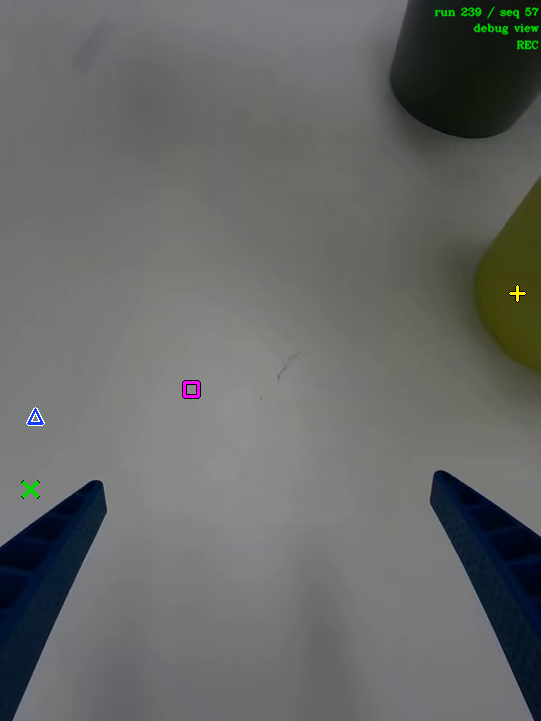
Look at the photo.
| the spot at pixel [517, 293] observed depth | 34 cm. |
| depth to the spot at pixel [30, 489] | 30 cm. |
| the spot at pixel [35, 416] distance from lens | 32 cm. |
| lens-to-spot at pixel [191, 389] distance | 34 cm. |
